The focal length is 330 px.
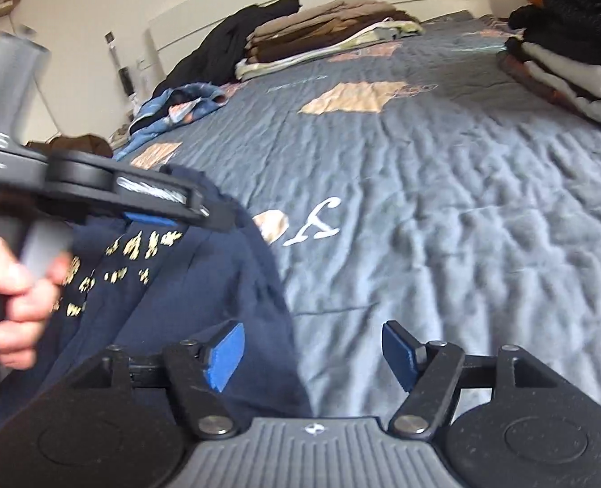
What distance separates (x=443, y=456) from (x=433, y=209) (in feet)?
0.88

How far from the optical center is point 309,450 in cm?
5.0

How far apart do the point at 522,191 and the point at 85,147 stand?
1286 mm

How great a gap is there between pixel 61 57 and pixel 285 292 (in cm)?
249.3

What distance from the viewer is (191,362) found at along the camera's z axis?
0.08 metres

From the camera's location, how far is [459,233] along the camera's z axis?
25.4 cm

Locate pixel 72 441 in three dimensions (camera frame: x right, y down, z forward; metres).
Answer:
(-0.043, 0.037, 0.043)

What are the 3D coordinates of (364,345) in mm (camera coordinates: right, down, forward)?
(42, 68, 211)

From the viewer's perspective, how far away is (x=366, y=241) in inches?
11.31

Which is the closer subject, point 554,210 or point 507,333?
point 507,333

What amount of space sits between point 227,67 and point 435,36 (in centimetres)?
78.8

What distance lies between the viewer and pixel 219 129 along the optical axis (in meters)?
0.73

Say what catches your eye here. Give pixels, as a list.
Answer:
- shirt [210,286]

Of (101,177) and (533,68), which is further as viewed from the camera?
(533,68)

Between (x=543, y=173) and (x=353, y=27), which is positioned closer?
(x=543, y=173)

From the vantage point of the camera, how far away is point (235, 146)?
0.59 meters

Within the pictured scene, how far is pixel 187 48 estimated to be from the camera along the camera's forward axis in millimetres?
1494

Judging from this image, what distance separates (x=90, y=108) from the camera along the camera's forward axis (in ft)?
6.04
